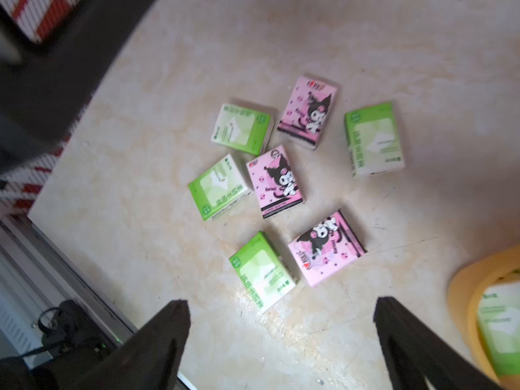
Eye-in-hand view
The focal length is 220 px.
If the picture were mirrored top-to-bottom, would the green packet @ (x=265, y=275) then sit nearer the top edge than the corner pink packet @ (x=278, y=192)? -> Yes.
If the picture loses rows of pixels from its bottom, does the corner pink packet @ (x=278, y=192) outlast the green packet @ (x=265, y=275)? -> Yes.
